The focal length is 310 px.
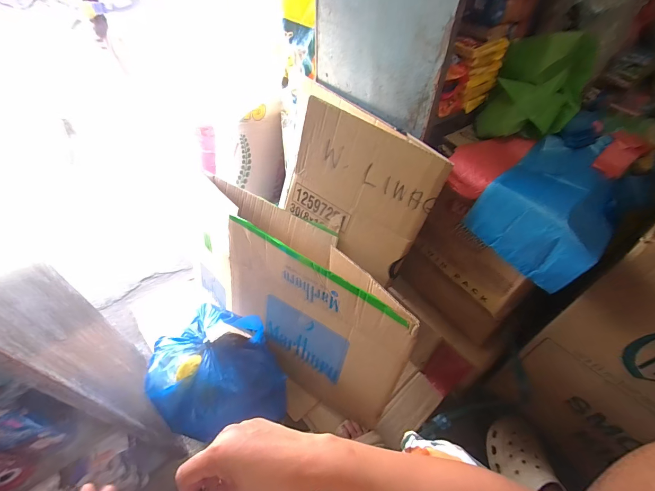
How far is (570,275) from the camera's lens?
43.6 cm

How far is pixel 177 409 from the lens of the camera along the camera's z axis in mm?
574

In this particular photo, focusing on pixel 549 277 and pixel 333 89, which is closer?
pixel 549 277

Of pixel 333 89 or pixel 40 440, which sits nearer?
pixel 40 440

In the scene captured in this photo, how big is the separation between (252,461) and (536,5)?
816 millimetres

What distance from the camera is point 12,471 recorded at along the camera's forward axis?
0.417m

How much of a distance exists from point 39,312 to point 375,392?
58.9 centimetres

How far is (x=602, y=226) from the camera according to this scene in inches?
17.14

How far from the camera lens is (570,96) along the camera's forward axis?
522 millimetres

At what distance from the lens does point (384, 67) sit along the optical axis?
0.550 metres

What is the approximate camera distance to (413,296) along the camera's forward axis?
810 millimetres

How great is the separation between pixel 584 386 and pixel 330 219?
0.584 m

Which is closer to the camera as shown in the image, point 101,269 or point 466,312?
point 466,312

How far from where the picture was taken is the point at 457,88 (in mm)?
517

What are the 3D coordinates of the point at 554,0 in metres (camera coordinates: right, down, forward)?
(0.380, -0.409, 0.525)

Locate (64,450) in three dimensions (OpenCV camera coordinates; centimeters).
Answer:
(-38.8, 30.4, 46.6)

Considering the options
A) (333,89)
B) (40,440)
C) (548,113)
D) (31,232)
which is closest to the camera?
(40,440)

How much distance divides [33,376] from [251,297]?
0.450 metres

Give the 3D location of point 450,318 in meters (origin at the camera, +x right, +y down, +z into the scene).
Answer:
(0.304, 0.181, 0.756)

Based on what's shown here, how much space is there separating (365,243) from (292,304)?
215mm

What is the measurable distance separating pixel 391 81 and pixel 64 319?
0.651m

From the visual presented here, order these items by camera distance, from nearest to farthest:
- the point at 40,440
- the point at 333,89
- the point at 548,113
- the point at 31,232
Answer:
the point at 40,440 < the point at 548,113 < the point at 333,89 < the point at 31,232

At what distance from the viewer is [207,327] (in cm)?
65.8
